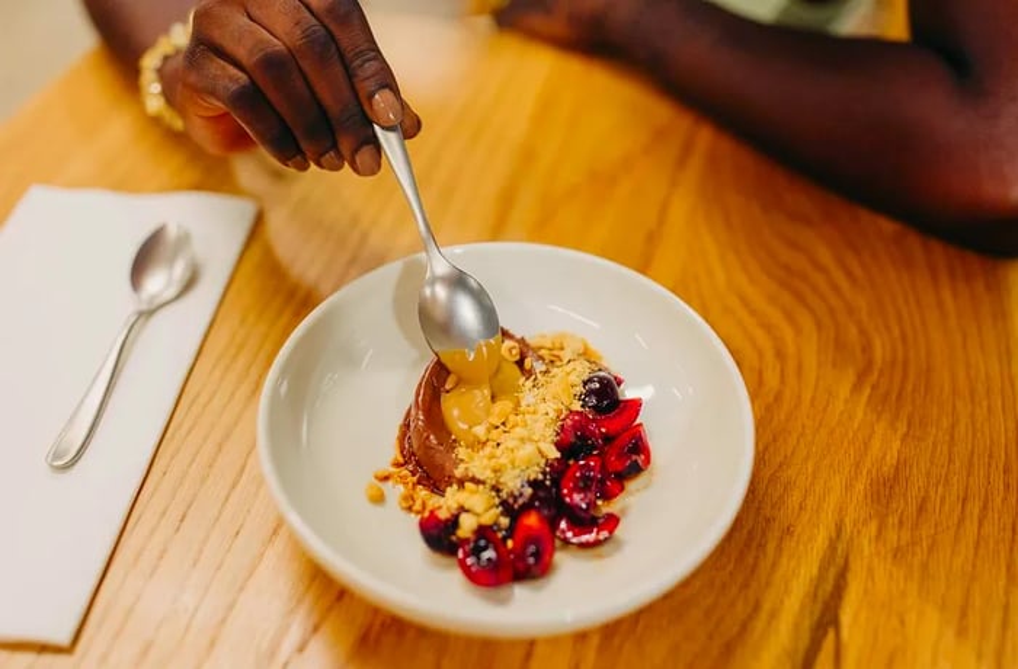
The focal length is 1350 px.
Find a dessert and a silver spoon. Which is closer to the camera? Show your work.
Dessert: at (518, 453), depth: about 55.2 cm
Silver spoon: at (151, 294), depth: about 65.8 cm
Compare the depths: 55.2 < 65.8
Closer to the camera: dessert
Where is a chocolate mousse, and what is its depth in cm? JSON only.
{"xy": [432, 425], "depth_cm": 58.3}
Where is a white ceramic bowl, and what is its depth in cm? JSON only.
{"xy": [380, 378], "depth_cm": 62.4}
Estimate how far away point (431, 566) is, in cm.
54.0
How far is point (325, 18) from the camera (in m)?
0.605
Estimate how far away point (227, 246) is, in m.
0.691
